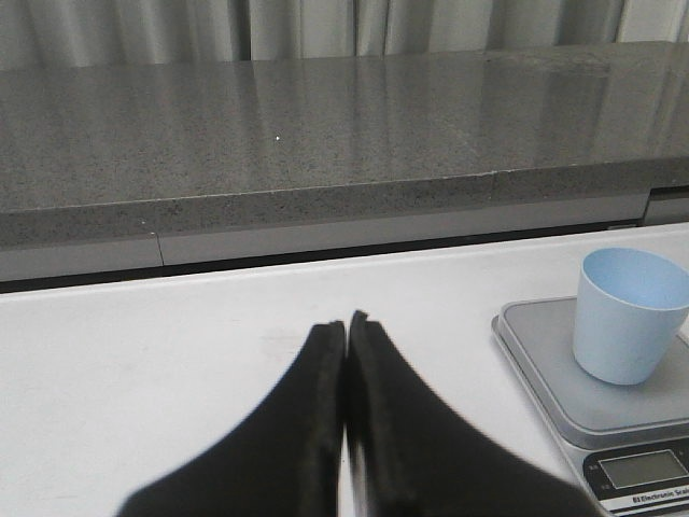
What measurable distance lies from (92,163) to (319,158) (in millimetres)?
269

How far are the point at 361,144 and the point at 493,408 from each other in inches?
14.60

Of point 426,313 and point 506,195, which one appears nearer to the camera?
point 426,313

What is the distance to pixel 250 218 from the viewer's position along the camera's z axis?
57.3cm

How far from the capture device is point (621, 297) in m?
0.405

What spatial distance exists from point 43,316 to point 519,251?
524 millimetres

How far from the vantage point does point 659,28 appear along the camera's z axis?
119.3 cm

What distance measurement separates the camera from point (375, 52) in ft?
3.672

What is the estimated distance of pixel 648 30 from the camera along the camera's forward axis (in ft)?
3.914

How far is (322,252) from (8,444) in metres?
0.346

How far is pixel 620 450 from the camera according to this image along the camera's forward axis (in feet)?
1.221

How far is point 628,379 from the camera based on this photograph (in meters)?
0.390

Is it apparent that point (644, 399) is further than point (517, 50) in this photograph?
No

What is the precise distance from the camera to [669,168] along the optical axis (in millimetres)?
638

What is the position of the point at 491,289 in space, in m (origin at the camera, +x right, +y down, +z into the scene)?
(0.157, 0.059, 0.569)

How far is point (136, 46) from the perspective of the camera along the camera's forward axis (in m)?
1.063

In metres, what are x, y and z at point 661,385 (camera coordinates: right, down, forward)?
(0.238, 0.113, 0.401)

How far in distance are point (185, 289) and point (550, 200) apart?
0.438 metres

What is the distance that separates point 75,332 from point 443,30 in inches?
38.26

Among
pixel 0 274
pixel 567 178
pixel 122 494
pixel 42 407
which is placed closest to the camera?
pixel 122 494

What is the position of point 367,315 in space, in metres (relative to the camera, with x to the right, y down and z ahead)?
(0.022, 0.081, 0.532)

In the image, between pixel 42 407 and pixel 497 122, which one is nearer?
pixel 42 407

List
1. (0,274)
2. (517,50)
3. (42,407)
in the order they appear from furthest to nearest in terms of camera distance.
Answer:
(517,50) → (0,274) → (42,407)
